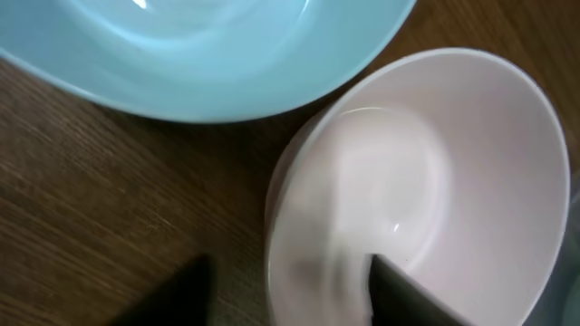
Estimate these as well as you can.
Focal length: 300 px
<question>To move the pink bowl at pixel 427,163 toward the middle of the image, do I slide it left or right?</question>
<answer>left</answer>
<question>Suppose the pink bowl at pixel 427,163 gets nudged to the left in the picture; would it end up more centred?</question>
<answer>yes</answer>
